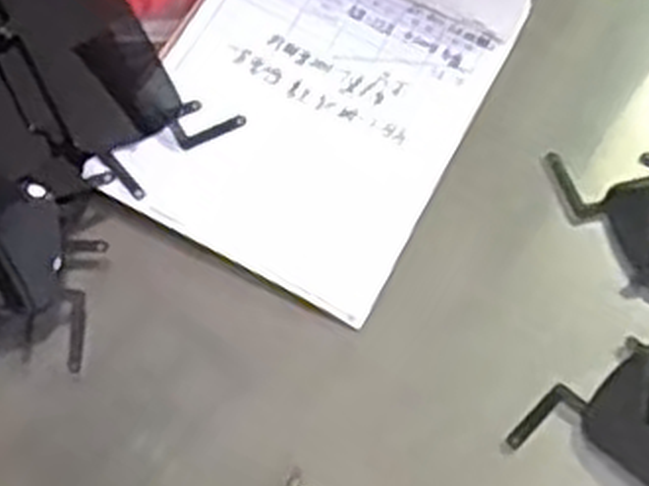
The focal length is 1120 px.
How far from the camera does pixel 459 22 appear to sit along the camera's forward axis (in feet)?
1.931

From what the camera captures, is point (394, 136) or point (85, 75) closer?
point (394, 136)

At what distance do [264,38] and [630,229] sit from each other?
0.337 meters

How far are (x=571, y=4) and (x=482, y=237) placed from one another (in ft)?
0.497

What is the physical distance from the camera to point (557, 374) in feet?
1.656

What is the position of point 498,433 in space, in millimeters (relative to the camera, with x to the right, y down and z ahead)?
(71, 78, 493)

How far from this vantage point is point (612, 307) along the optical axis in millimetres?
522

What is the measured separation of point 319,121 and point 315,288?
91mm

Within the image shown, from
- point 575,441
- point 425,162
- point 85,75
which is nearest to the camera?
point 575,441

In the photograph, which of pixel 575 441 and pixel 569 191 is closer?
pixel 575 441

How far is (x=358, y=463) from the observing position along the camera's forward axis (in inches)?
19.15

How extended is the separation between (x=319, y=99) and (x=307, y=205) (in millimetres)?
60

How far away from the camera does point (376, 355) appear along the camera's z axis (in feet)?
1.655

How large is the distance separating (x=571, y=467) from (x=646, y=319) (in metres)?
0.081

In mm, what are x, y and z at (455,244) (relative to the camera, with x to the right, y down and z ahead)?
(59, 0, 530)

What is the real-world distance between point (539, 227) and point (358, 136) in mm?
94

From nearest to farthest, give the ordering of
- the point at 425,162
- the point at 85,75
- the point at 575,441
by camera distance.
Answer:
the point at 575,441, the point at 425,162, the point at 85,75

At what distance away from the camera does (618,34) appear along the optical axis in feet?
1.957

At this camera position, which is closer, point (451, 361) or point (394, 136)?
point (451, 361)

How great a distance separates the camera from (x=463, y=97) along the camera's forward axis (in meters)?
0.569

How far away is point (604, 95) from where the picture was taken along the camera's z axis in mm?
580

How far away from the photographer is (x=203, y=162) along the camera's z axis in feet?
1.752

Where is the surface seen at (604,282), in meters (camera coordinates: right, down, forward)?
(0.124, 0.016, 0.533)
